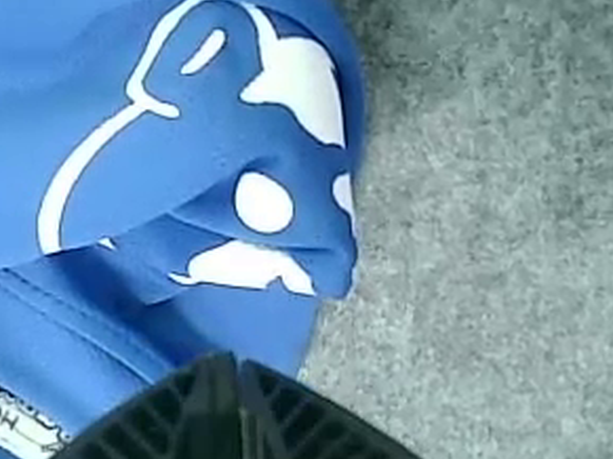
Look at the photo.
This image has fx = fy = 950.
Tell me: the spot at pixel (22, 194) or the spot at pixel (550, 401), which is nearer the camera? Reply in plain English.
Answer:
Closer: the spot at pixel (22, 194)
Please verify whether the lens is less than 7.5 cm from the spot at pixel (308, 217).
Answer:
nope
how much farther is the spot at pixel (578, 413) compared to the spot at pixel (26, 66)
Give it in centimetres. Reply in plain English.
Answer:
The gap is 5.3 cm.
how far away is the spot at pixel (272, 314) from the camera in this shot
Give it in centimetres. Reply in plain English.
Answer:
It's about 21.5 cm away.
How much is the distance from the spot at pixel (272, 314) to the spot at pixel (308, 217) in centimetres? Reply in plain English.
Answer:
~6.1 cm
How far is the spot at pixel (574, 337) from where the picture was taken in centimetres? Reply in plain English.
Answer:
Somewhere near 22.4 cm.
